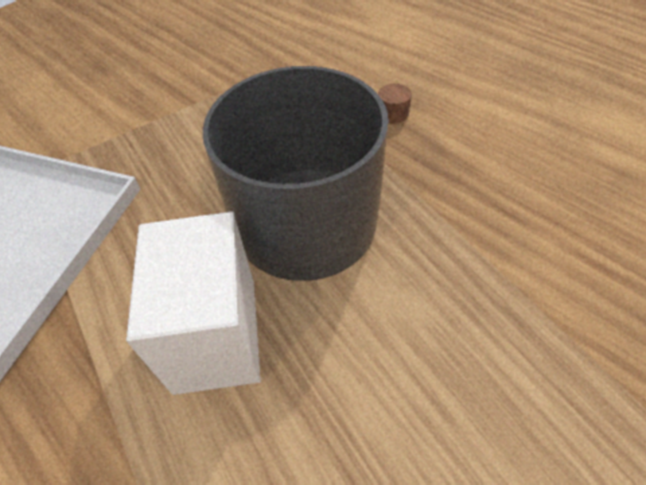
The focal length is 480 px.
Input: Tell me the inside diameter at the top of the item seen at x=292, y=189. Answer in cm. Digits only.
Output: 9.8
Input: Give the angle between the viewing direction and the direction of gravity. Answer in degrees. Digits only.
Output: 36
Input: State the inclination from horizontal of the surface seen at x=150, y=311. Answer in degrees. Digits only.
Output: 0
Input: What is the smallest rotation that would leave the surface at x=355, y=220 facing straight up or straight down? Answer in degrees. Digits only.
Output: 89
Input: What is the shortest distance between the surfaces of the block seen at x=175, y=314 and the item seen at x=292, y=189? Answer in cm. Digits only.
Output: 0.9
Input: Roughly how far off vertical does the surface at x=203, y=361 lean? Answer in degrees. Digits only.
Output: 0
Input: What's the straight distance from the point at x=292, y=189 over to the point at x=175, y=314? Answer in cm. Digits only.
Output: 8.2
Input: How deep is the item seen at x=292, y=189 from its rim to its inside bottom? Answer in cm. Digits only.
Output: 8.7
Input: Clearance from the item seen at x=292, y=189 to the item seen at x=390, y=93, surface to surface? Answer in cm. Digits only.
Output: 7.3
